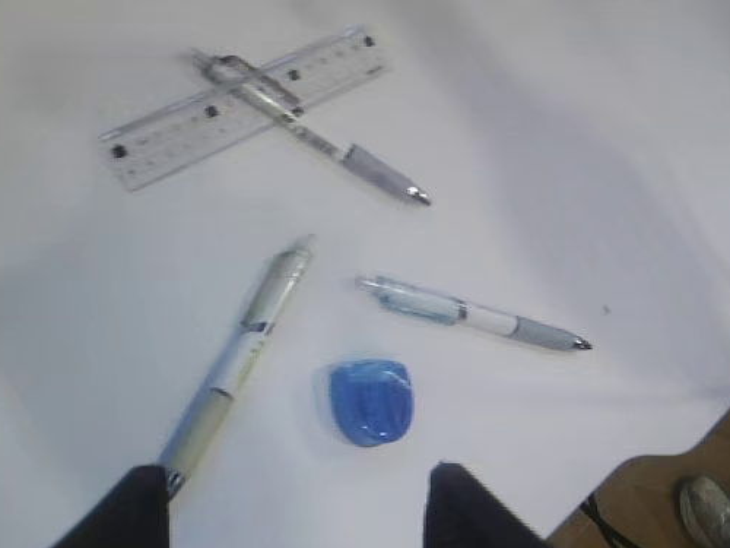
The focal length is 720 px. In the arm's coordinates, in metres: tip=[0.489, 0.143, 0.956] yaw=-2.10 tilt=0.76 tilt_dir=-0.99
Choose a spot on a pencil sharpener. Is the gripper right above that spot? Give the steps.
Pencil sharpener: at (370, 390)
Where the gripper would land: (107, 532)
Offset right in the picture ≈ 0.111 m
Offset up in the picture ≈ 0.065 m
Picture right, in the arm's axes = (cos(yaw), sin(yaw)) = (cos(-2.10), sin(-2.10)) = (-0.505, -0.863)
Picture up, in the arm's axes = (-sin(yaw), cos(yaw)) = (0.863, -0.505)
Move = offset right × picture right + offset up × picture up = 0.111 × (-0.505, -0.863) + 0.065 × (0.863, -0.505) = (0.000, -0.129) m
New position = tip + move = (0.489, 0.143) + (0.000, -0.129) = (0.489, 0.014) m
Length of the move = √(0.000² + (-0.129)²) = 0.129 m
Lined up (within 0.02 m)? 0.129 ≥ 0.02, so no
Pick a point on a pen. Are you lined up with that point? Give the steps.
Pen: at (403, 298)
Where the gripper would land: (107, 532)
Offset right in the picture ≈ 0.137 m
Offset up in the picture ≈ 0.116 m
Picture right, in the arm's axes = (cos(yaw), sin(yaw)) = (cos(-2.10), sin(-2.10)) = (-0.505, -0.863)
Picture up, in the arm's axes = (-sin(yaw), cos(yaw)) = (0.863, -0.505)
Move = offset right × picture right + offset up × picture up = 0.137 × (-0.505, -0.863) + 0.116 × (0.863, -0.505) = (0.031, -0.177) m
New position = tip + move = (0.489, 0.143) + (0.031, -0.177) = (0.520, -0.034) m
Length of the move = √(0.031² + (-0.177)²) = 0.180 m
Lined up (within 0.02 m)? 0.180 ≥ 0.02, so no
